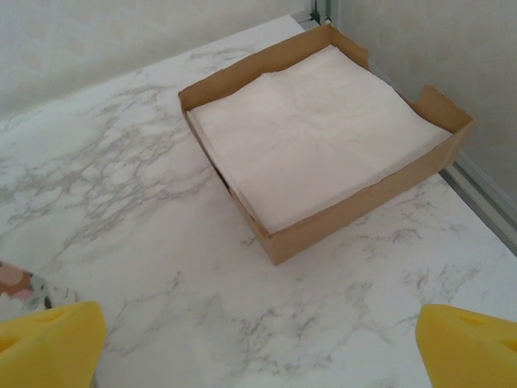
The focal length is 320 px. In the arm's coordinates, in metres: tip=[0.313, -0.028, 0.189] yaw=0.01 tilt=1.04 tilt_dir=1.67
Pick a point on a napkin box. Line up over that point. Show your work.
Napkin box: pixel (323, 145)
Spot straight below the gripper: (296, 377)
Error right in the image ≈ 0.039 m
Error up in the image ≈ 0.193 m
Image right, in the arm's axes = (cos(yaw), sin(yaw)) = (cos(0.01), sin(0.01)) = (1.000, 0.010)
Image up, in the arm's axes = (-sin(yaw), cos(yaw)) = (-0.010, 1.000)
Move = error right * image right + error up * image up = 0.039 * (1.000, 0.010) + 0.193 * (-0.010, 1.000) = (0.037, 0.193) m
Target = tip + move = (0.313, -0.028) + (0.037, 0.193) = (0.350, 0.165) m
Distance to move = sqrt(0.037^2 + 0.193^2) = 0.197 m
Lined up before the move (within 0.02 m)? 0.197 >= 0.02, so no
